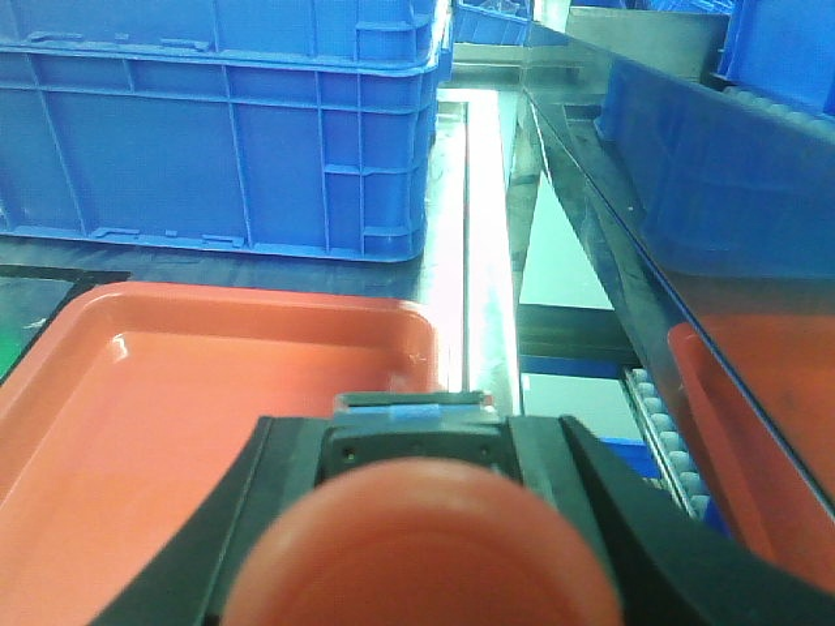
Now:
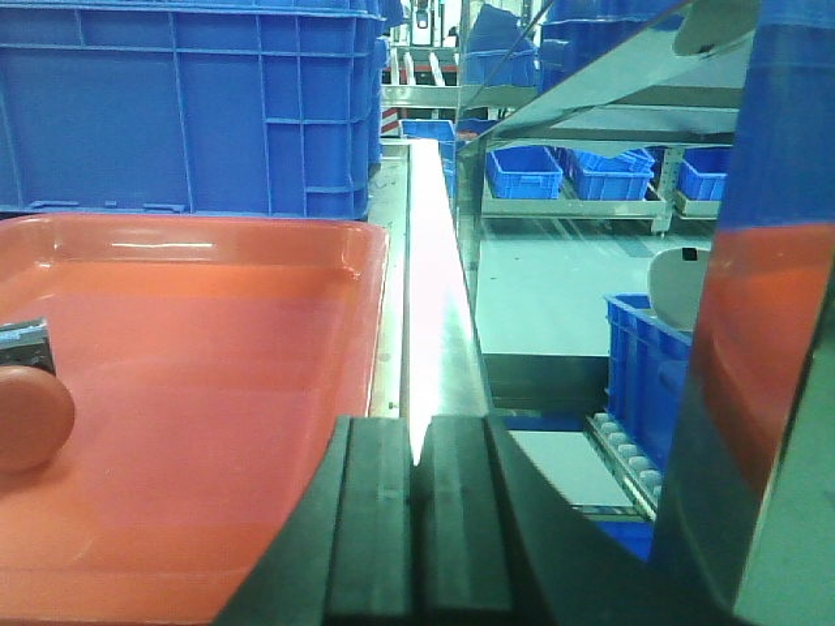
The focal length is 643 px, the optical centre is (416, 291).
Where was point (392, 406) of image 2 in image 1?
hidden
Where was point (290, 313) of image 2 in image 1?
hidden
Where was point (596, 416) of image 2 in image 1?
[634, 371]
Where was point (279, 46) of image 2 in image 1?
[339, 100]
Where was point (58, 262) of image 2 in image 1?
[131, 335]
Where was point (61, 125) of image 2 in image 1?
[118, 164]
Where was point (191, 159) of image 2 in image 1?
[248, 200]
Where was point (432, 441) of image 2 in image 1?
on the gripper
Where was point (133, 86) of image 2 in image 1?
[188, 131]
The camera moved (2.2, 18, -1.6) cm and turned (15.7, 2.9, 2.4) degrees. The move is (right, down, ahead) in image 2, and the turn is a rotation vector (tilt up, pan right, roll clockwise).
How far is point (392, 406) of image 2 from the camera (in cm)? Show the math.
Match in image 1: hidden, so can't triangulate
Estimated depth ≈ 30.4 cm
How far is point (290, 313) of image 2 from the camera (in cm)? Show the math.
Match in image 1: hidden, so can't triangulate
Estimated depth ≈ 38.4 cm
